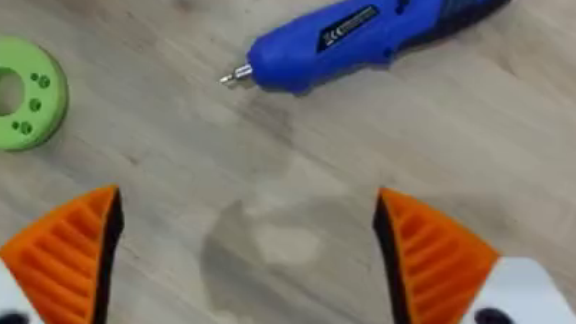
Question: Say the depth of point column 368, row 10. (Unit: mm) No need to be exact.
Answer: Estimated at 379 mm.

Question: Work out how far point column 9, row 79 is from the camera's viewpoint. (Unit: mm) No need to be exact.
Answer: Somewhere near 412 mm.

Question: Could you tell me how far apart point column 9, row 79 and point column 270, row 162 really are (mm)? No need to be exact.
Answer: Straight line: 223 mm.

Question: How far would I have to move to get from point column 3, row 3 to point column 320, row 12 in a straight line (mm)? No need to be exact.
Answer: Just about 259 mm.

